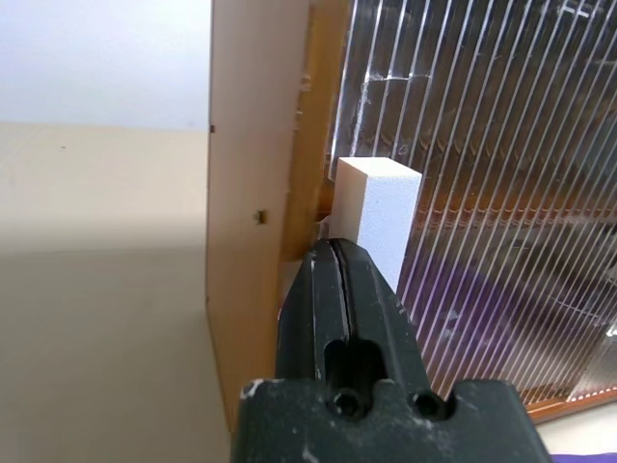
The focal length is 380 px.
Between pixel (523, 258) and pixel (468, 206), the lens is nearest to pixel (468, 206).
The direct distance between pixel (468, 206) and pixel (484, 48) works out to 0.05 m.
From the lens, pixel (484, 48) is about 0.11 m away.
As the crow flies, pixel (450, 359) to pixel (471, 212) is 0.07 m.
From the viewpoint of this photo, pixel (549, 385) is 0.20 m away.
